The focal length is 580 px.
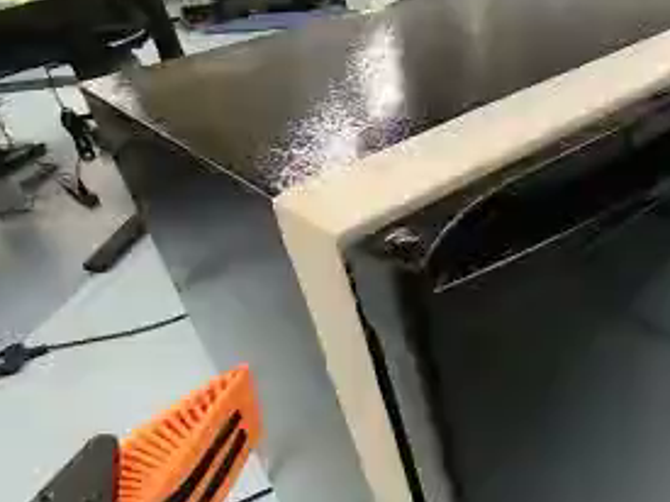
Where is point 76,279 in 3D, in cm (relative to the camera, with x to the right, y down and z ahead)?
(-78.3, 9.2, 209.8)

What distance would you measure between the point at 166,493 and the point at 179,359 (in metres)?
1.468

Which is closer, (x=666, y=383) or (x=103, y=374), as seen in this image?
(x=666, y=383)

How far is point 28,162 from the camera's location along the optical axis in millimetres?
3359

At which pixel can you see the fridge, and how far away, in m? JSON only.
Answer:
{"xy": [632, 378], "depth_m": 0.284}

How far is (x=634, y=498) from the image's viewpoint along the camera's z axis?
340 millimetres

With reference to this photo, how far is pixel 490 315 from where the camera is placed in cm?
20.7

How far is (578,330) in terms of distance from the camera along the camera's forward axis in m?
0.240

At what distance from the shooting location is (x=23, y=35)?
4.752 ft

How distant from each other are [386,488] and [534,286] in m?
0.154

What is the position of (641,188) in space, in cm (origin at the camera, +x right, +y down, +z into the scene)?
(13.4, -2.8, 23.4)

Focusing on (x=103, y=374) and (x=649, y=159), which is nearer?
(x=649, y=159)

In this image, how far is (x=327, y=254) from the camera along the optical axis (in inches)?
8.70

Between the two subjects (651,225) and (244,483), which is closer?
(651,225)

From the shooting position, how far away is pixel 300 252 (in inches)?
9.64

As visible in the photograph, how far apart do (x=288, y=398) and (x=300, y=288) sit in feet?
0.487

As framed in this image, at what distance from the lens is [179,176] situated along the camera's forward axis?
35.7 centimetres

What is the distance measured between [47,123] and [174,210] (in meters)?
3.901
